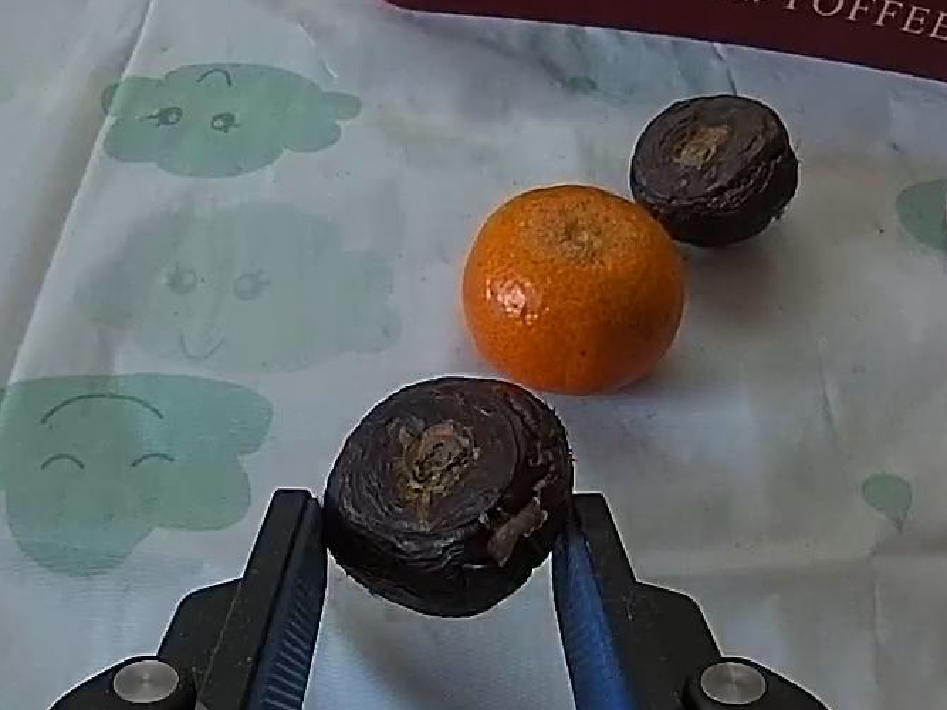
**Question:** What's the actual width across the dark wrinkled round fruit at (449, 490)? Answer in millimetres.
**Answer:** roughly 32 mm

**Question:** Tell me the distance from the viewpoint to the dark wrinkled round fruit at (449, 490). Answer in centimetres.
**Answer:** roughly 11 cm

